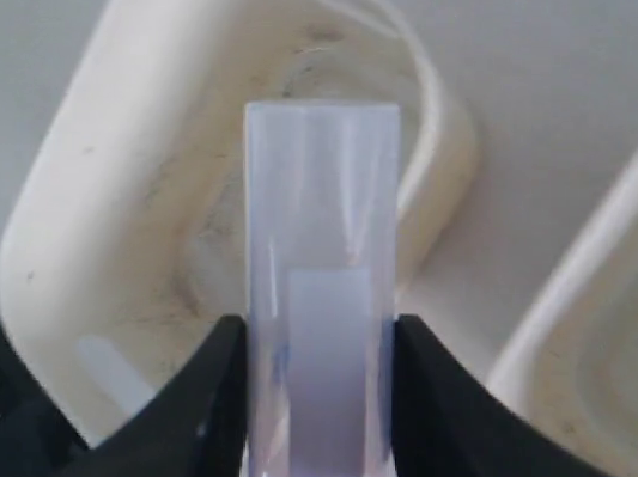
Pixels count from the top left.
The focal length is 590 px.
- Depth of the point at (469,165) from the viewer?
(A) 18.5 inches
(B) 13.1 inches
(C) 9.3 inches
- (B)
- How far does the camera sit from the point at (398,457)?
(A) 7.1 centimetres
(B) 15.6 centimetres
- (A)
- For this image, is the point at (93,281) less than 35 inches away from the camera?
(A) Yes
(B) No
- (A)
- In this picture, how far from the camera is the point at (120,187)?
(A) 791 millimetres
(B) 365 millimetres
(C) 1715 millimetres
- (B)
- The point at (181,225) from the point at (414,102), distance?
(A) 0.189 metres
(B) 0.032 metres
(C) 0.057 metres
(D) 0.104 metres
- (A)
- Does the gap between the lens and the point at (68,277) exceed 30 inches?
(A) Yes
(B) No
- (B)
